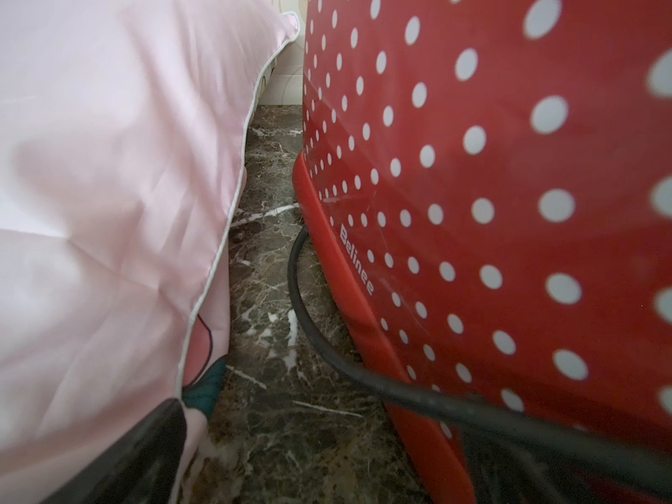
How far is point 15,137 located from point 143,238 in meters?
0.051

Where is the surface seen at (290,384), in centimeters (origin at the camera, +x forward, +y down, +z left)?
(16.4, 7.2, 2.7)

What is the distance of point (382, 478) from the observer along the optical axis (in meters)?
0.143

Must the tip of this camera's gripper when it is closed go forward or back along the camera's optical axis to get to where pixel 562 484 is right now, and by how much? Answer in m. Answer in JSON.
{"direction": "back", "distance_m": 0.033}

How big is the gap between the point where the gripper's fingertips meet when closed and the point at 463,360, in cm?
5.1

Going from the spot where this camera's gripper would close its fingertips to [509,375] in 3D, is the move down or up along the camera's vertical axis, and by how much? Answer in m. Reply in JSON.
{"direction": "up", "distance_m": 0.018}

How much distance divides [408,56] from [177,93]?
125 mm

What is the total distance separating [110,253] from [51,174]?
32 mm

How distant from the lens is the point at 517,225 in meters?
0.070

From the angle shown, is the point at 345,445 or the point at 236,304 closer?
the point at 345,445

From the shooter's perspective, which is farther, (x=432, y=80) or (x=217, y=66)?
(x=217, y=66)

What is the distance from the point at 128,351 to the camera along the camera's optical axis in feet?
0.318

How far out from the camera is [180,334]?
0.399 ft

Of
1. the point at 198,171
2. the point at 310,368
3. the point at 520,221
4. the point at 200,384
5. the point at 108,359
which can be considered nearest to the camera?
the point at 520,221

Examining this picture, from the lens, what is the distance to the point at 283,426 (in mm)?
150

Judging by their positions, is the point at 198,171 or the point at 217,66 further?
the point at 217,66

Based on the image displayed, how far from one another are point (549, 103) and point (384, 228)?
69 mm

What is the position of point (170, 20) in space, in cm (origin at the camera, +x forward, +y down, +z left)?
(15.4, -12.3, 9.4)

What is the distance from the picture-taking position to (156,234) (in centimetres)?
12.0

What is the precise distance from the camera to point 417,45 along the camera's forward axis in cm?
8.4

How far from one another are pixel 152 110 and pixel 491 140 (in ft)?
0.476

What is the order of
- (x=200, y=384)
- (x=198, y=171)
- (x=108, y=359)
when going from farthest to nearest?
(x=198, y=171), (x=200, y=384), (x=108, y=359)

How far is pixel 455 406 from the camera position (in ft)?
0.238

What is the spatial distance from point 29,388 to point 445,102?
137mm

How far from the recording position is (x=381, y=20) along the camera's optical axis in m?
0.096

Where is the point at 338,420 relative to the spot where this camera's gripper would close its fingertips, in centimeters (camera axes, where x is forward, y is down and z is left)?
(6.1, 3.6, -0.6)

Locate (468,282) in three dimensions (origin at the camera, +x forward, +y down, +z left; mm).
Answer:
(87, 8, -39)
